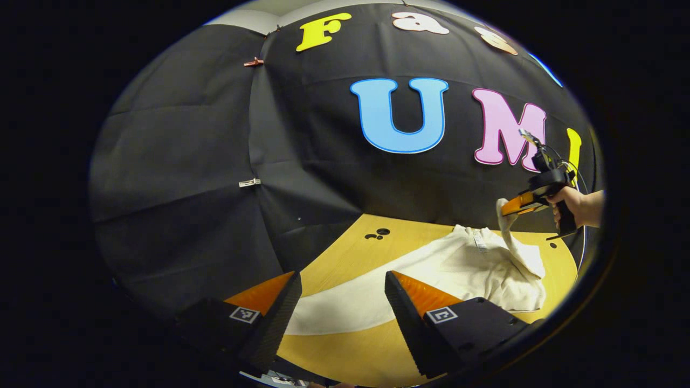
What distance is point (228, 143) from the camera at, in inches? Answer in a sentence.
Point (228, 143) sits about 20.3 inches away.

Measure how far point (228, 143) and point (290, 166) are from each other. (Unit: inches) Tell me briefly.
About 11.6 inches, straight-line.

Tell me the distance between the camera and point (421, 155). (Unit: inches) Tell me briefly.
21.0 inches or so.

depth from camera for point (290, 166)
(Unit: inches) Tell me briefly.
28.2 inches or so.

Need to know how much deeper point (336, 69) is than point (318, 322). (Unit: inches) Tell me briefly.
Close to 7.3 inches.

